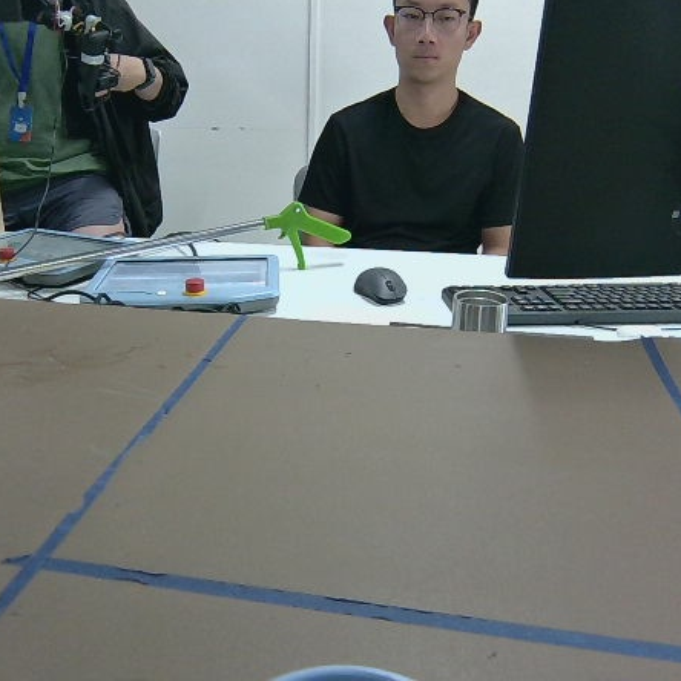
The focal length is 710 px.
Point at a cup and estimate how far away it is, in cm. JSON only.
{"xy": [477, 309], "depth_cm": 73.6}
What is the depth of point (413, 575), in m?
0.37
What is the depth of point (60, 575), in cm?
37.3
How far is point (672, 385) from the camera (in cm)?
59.4
